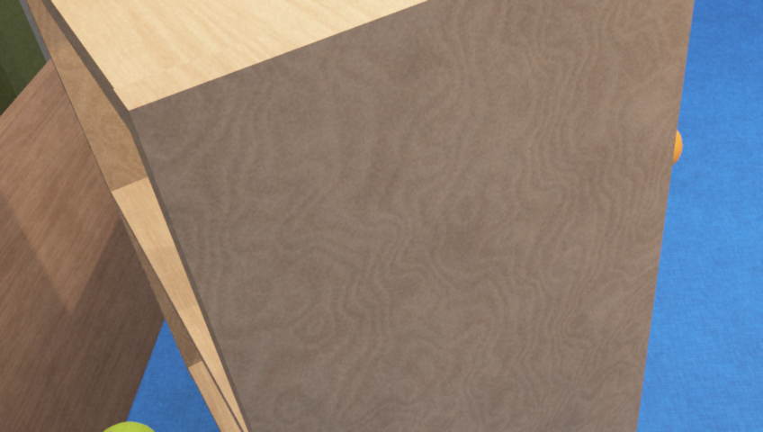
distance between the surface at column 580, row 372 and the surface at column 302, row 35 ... 284 millimeters.
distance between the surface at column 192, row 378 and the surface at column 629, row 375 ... 399 millimeters.
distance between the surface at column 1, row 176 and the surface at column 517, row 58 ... 778 millimeters.
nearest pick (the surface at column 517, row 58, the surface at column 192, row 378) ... The surface at column 517, row 58.
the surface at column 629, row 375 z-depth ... 475 millimeters.
